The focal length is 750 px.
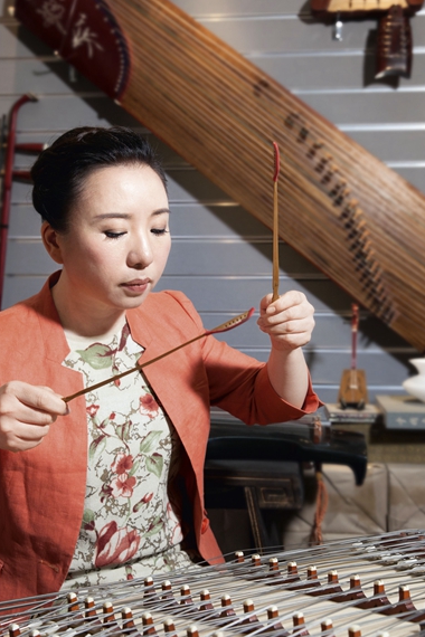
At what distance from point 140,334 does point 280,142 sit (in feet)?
5.47

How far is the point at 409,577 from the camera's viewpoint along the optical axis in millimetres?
1064

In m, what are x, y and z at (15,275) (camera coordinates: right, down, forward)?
(-0.87, -0.19, 3.29)

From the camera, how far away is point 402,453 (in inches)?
102

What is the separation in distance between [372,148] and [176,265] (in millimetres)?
956

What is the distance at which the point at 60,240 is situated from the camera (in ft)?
4.10

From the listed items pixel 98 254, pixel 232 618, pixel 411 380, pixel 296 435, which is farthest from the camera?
pixel 411 380

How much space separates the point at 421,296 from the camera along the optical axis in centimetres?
281

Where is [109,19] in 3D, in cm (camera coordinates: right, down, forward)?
(-41, -118, 296)

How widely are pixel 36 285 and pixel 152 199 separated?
86.1 inches

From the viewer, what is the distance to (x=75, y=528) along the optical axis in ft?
4.04

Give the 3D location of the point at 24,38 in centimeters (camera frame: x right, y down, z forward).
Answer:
(-82, -121, 323)

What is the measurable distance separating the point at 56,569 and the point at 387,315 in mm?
1940

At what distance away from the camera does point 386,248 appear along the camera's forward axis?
9.17 feet

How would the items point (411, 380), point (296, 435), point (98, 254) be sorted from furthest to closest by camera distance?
point (411, 380), point (296, 435), point (98, 254)

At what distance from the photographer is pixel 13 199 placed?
3.27m

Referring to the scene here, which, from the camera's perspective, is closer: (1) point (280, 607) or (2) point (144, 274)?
(1) point (280, 607)

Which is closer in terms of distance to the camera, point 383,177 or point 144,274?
point 144,274

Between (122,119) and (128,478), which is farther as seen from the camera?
(122,119)

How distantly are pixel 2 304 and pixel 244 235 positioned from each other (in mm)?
1117

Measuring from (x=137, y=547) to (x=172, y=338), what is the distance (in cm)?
40

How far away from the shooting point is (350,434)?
2.03m

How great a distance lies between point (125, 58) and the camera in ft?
9.68
